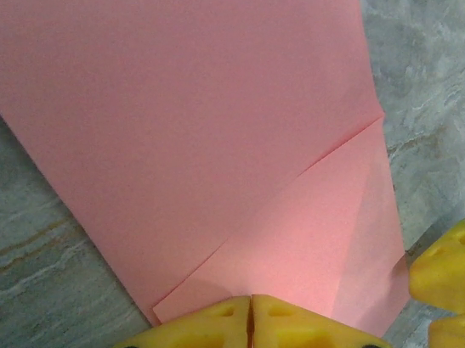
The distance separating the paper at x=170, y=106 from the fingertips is 5.9 cm.
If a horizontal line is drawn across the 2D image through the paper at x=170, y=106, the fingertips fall below it.
